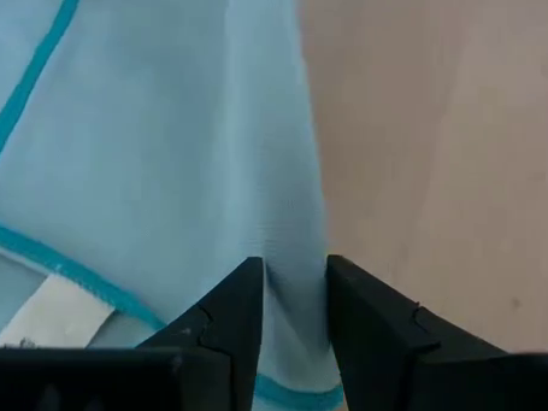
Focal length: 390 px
Question: From the camera, how far is pixel (x=51, y=235)?
(1) 7.4 cm
(2) 14.0 cm
(3) 3.9 cm
Answer: 2

Question: From the camera, how far is pixel (x=90, y=174)?
(1) 2.2 cm
(2) 4.1 cm
(3) 14.7 cm
(4) 7.8 cm
Answer: 3

Question: From the camera, how far is pixel (x=157, y=52)?
(1) 55.0 cm
(2) 29.7 cm
(3) 16.1 cm
Answer: 3

Question: From the camera, how far is pixel (x=48, y=234)?
(1) 21.0 cm
(2) 14.0 cm
Answer: 2

Question: From the camera, how far is pixel (x=75, y=187)?
(1) 7.1 cm
(2) 14.5 cm
Answer: 2

